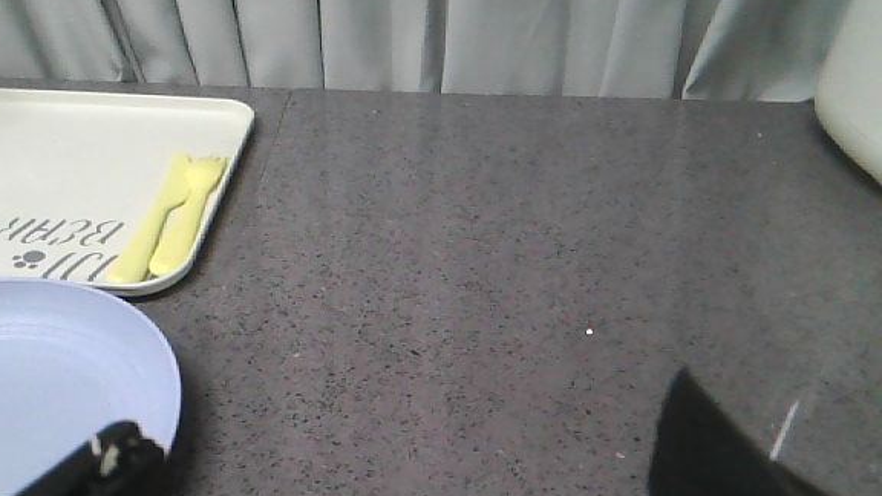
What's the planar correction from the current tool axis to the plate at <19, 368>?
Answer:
left 205 millimetres, down 128 millimetres
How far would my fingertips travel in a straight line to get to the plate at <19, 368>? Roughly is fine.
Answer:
361 millimetres
